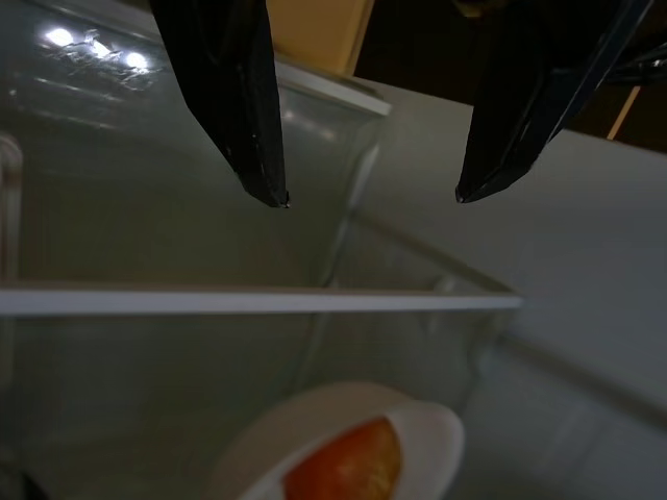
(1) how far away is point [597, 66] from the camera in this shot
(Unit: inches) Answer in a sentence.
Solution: Point [597, 66] sits 2.6 in from the camera.
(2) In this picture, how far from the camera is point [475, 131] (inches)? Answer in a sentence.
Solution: In camera coordinates, point [475, 131] has a depth of 3.8 in.
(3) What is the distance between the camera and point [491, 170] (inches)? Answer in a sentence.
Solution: From the viewpoint of this photo, point [491, 170] is 3.5 in away.
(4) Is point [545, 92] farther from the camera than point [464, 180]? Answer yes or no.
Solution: no
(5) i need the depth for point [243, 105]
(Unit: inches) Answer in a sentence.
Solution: From where the picture was taken, point [243, 105] is about 2.8 in away.
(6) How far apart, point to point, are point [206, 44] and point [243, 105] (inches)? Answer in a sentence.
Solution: Measured point to point, point [206, 44] and point [243, 105] are 0.4 in apart.
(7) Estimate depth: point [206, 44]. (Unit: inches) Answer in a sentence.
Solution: From the lens, point [206, 44] is about 2.6 in away.
